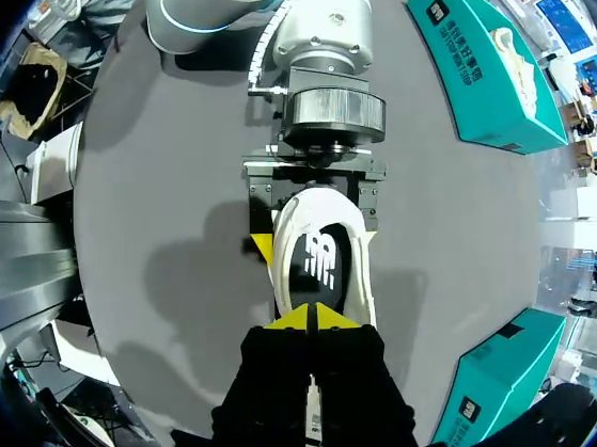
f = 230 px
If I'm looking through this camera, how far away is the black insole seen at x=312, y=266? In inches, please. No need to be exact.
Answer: 8 inches
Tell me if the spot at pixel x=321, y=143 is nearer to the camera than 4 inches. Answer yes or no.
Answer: No
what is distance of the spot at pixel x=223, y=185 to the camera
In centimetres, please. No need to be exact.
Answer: 25 centimetres
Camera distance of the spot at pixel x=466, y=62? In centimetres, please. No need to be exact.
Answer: 22 centimetres
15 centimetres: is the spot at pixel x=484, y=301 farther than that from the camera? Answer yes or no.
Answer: Yes
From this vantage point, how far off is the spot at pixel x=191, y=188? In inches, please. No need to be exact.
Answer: 9 inches
